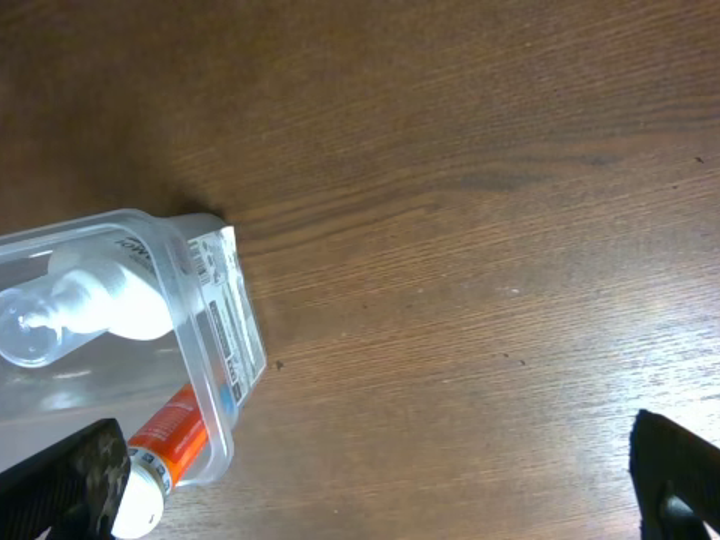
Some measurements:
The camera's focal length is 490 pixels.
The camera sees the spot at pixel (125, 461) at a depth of 9 centimetres.
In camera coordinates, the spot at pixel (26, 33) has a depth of 29 centimetres.
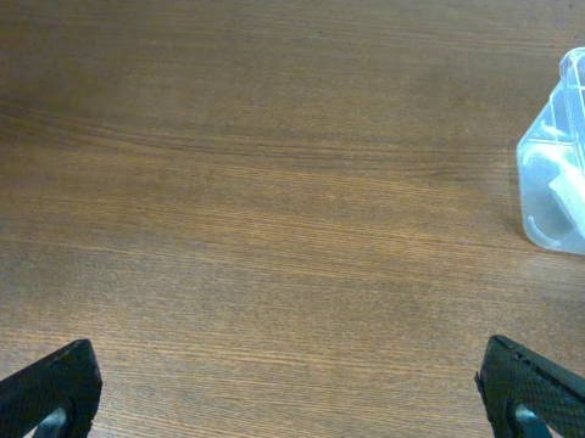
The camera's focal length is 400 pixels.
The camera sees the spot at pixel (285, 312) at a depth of 31 centimetres.
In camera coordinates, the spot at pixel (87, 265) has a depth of 33 centimetres.
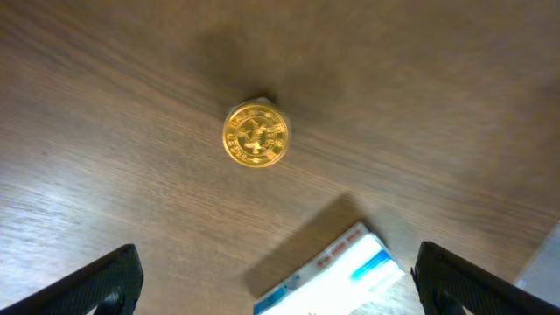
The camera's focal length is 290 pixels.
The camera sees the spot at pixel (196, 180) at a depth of 23 centimetres.
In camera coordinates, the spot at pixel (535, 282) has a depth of 27 centimetres.
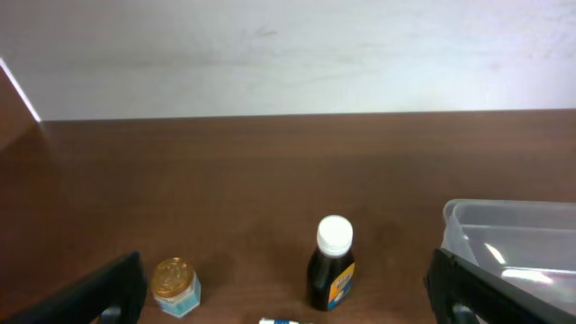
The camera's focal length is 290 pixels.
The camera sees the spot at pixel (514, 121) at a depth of 60 centimetres.
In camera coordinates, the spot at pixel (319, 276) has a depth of 27 centimetres.
